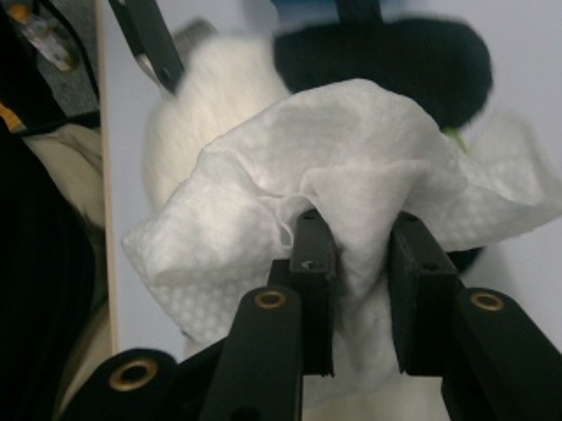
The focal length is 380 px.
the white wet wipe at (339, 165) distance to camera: 9.2 centimetres
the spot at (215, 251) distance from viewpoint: 9.0 centimetres
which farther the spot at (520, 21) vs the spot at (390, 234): the spot at (520, 21)
